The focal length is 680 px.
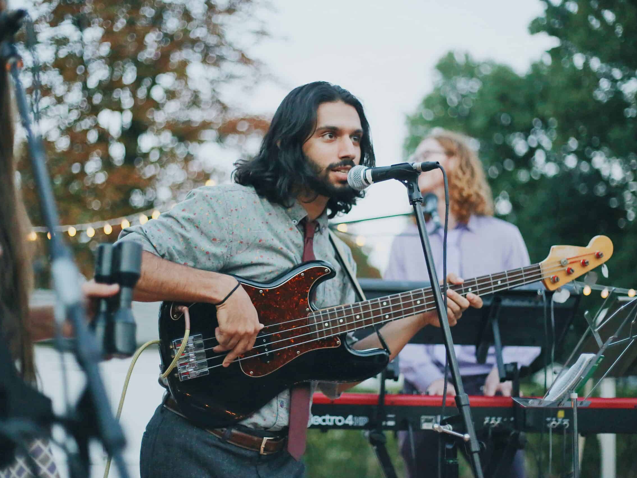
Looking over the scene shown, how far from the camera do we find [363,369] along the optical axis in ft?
8.85

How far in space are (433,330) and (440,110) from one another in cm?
2171

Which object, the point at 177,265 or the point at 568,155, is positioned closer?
the point at 177,265

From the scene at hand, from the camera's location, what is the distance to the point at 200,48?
1210 centimetres

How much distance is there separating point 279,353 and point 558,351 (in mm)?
1831

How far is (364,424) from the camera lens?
3.30 meters

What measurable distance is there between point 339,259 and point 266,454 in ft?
3.06

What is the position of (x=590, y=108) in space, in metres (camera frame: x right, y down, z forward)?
(4.37, -2.10, 10.89)

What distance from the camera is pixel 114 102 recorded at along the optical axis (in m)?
11.0

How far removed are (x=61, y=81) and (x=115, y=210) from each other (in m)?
2.25

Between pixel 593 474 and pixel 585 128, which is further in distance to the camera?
pixel 585 128

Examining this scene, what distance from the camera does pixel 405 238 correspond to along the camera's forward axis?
4308 mm

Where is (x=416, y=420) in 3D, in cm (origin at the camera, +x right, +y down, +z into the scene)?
(48, 89, 331)

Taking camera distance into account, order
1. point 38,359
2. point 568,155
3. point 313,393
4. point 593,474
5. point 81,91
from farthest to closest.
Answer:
point 568,155 > point 81,91 > point 593,474 > point 313,393 > point 38,359

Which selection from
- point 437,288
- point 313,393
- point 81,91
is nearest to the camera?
point 437,288

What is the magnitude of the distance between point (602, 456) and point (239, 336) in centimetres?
345

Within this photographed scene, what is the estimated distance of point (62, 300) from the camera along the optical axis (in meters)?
1.14

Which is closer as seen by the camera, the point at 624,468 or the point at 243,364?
the point at 243,364

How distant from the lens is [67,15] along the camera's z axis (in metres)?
10.5

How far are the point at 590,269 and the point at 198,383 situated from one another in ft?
6.15

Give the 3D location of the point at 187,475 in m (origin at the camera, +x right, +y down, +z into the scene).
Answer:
(-0.45, 0.82, 2.36)

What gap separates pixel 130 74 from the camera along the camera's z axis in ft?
37.5

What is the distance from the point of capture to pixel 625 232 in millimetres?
12099
